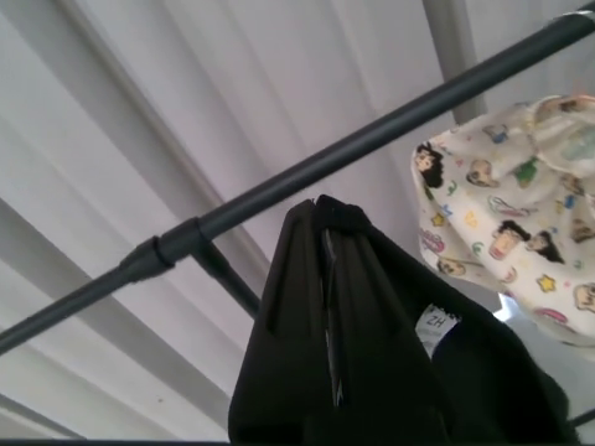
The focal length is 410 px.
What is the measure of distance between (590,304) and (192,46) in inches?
28.63

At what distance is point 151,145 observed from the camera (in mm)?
789

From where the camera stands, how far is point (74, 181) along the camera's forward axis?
2.538 feet

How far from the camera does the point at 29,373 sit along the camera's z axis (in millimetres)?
1016

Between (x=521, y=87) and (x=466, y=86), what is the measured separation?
0.591 metres

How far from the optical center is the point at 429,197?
0.639 m

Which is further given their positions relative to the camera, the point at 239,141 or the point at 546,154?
the point at 239,141

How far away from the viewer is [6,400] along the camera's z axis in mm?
1147

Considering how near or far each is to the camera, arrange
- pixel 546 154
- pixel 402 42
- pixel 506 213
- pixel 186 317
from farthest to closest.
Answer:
1. pixel 186 317
2. pixel 402 42
3. pixel 506 213
4. pixel 546 154

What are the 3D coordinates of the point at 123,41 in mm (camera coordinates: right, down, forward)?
(-295, -308, 671)

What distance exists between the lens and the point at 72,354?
3.266 ft

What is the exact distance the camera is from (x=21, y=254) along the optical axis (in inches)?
33.29

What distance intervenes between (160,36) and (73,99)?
0.187 m

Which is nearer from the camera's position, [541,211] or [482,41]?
[541,211]

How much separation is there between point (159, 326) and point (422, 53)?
0.852 m

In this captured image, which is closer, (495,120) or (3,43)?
(495,120)

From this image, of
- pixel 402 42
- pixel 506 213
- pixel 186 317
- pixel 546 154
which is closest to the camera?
pixel 546 154

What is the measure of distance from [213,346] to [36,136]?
0.668m

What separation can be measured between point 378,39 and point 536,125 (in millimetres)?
390

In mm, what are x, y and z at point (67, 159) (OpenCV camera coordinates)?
(-436, -121, 747)

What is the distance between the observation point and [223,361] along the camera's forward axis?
113.2 cm

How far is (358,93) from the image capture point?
0.791 metres

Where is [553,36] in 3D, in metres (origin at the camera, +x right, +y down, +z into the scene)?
(0.221, -0.161, 0.357)
